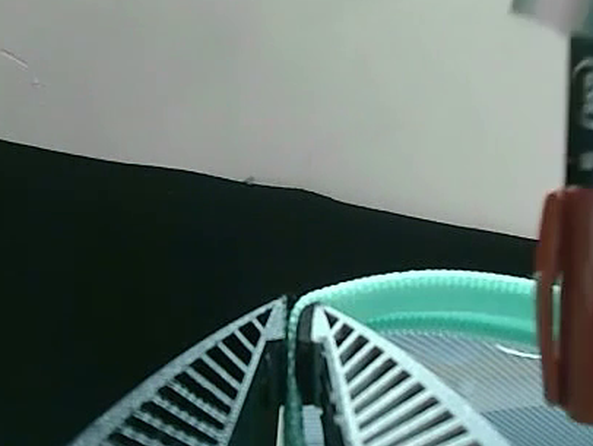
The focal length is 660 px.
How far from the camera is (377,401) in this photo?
10.1 cm

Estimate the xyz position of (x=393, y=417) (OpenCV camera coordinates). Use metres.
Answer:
(0.014, 0.029, 0.097)

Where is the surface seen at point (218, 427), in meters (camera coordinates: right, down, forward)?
(-0.012, 0.031, 0.100)

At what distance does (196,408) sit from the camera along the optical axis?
10.4 centimetres

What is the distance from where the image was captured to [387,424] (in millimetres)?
96

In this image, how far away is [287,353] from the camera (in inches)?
5.12

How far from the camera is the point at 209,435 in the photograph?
0.323ft

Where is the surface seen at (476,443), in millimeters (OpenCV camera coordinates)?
(25, 30, 89)

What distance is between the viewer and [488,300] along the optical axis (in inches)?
6.22

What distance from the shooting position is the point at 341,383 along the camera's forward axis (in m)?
0.11

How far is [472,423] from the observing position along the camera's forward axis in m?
0.09

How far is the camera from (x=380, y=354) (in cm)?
11.3
